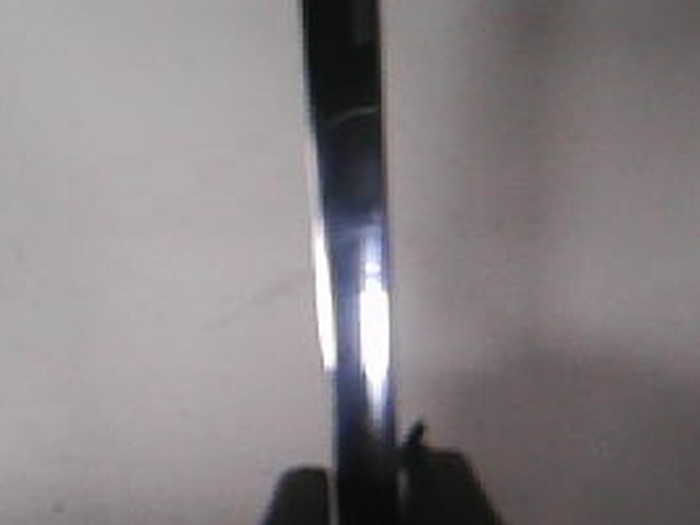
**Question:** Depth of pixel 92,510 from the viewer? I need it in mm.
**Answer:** 154 mm

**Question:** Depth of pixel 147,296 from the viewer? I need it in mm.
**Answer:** 156 mm

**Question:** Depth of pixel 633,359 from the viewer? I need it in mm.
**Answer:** 153 mm

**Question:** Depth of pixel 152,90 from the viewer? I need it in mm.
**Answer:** 159 mm

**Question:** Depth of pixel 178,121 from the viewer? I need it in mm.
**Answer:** 158 mm

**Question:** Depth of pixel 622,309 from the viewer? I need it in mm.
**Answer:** 154 mm

